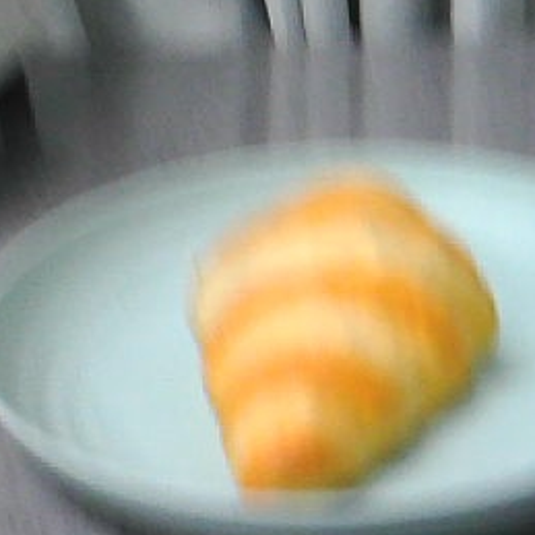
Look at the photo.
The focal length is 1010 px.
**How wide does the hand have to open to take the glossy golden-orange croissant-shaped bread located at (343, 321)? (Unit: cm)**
8 cm.

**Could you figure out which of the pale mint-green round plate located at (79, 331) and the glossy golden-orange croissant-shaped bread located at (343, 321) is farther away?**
The pale mint-green round plate.

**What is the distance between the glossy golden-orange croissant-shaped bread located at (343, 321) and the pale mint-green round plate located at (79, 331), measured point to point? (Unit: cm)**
10 cm.

